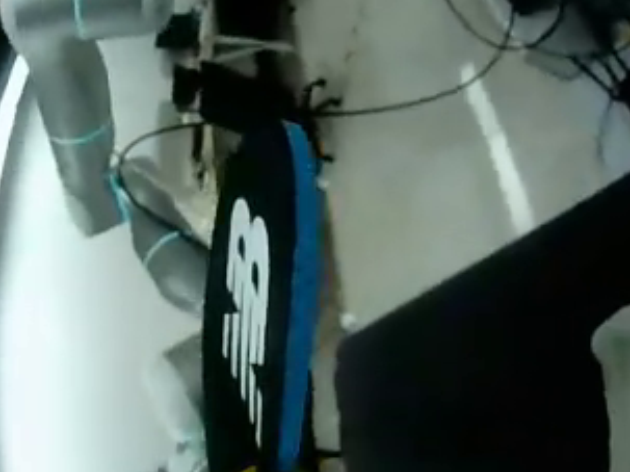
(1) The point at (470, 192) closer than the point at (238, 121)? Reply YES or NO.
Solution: YES
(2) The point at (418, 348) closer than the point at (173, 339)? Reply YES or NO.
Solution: YES
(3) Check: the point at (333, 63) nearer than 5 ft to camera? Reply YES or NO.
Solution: NO
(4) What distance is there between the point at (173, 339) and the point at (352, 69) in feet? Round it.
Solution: 7 ft
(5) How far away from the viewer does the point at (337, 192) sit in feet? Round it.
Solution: 9 ft
